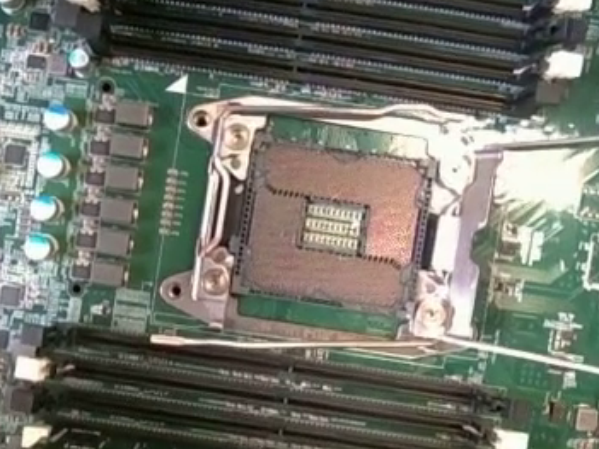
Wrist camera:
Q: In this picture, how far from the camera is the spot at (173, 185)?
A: Depth: 0.216 meters.
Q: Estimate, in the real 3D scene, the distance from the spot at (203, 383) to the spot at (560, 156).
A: I get 0.136 meters.
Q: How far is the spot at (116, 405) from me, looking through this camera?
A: 0.204 meters from the camera.
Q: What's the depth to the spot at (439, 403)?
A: Somewhere near 0.218 meters.
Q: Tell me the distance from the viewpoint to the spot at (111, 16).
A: Around 0.211 meters.
